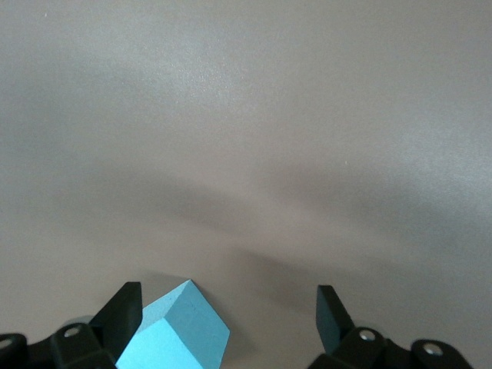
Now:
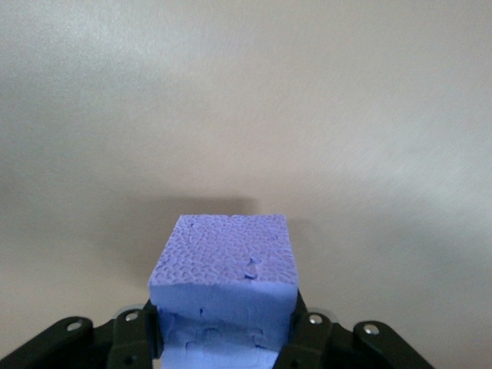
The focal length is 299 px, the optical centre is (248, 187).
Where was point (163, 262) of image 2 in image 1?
moved
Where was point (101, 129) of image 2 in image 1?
[366, 266]
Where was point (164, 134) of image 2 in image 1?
[419, 267]
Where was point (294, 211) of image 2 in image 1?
out of view
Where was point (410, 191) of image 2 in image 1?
out of view
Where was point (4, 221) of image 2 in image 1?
[282, 334]
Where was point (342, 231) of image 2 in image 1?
out of view
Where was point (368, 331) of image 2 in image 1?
on the gripper
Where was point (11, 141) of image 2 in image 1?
[294, 277]
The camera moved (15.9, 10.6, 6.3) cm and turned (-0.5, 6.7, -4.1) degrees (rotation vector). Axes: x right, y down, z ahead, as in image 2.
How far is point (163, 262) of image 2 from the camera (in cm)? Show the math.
Match in image 1: it moved, so can't triangulate
Estimated depth: about 12.4 cm
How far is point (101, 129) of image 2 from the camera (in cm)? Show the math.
Match in image 1: (366, 266)
Lens distortion: small
Without the rotation = (366, 266) rotated by (0.5, -6.7, 4.1) degrees = (321, 267)
Disparity in x = 321 - 101 = 220 px
Pixels from centre = 321 - 248 = 73 px
Depth = (focal length * move right - pixels from centre * move ahead) / disparity = (299 * 15.9 - 73 * 6.3) / 220 = (4754.1 - 459.9) / 220 = 4294.2 / 220 = 19.5 cm
